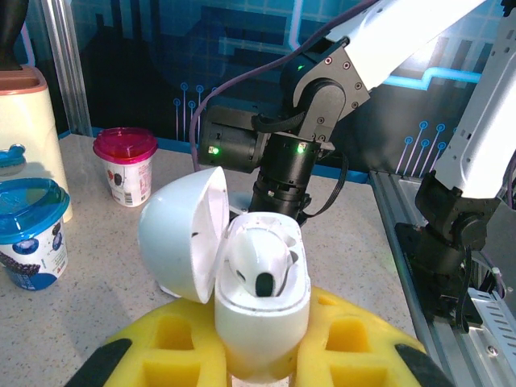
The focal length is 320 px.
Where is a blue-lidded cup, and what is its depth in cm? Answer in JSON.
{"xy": [28, 234], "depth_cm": 31.3}
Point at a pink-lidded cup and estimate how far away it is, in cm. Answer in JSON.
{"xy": [125, 165], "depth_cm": 46.7}
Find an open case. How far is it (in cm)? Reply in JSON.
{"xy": [262, 310], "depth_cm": 5.8}
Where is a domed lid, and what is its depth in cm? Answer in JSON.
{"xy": [181, 242], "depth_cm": 6.3}
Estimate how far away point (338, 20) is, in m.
0.292
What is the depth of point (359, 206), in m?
0.603
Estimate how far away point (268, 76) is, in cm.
67.4
